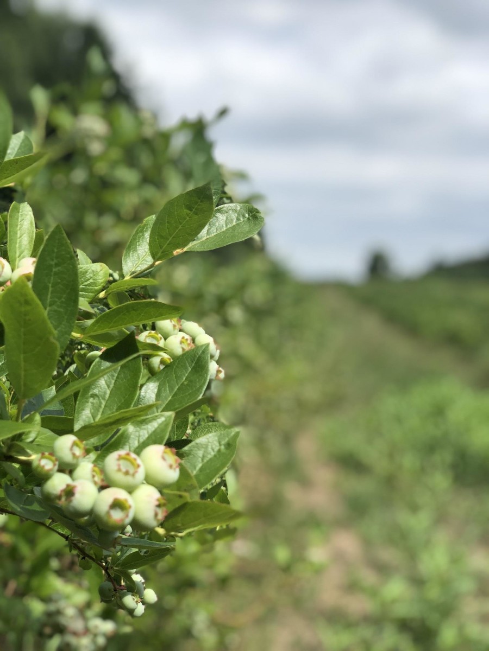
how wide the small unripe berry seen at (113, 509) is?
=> 0.4 inches
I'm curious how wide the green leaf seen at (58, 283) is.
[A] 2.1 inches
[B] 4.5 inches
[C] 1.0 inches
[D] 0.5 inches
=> D
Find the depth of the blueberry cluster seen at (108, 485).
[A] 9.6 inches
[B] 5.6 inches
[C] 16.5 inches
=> A
